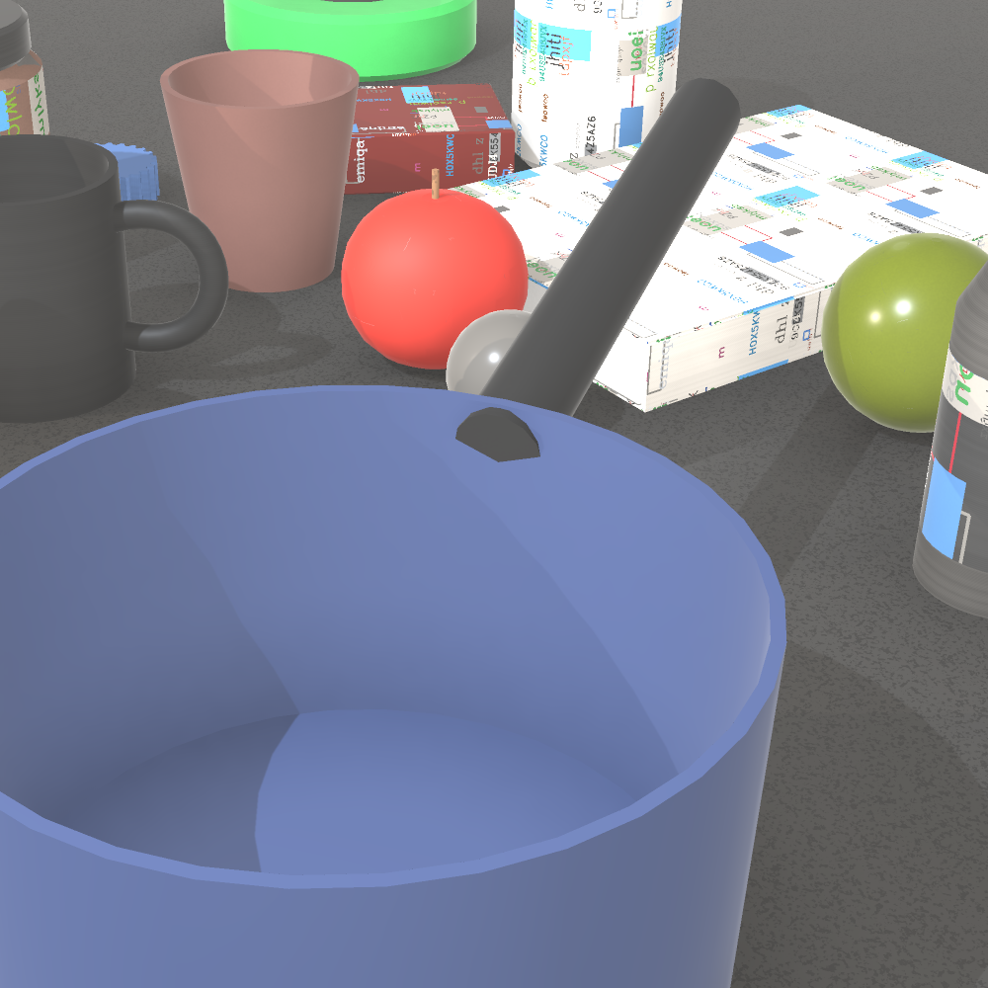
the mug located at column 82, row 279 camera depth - 23 inches
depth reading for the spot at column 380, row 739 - 18 inches
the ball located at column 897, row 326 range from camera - 22 inches
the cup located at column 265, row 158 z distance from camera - 26 inches
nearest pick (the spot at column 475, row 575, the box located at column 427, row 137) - The spot at column 475, row 575
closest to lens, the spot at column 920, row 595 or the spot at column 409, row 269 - The spot at column 920, row 595
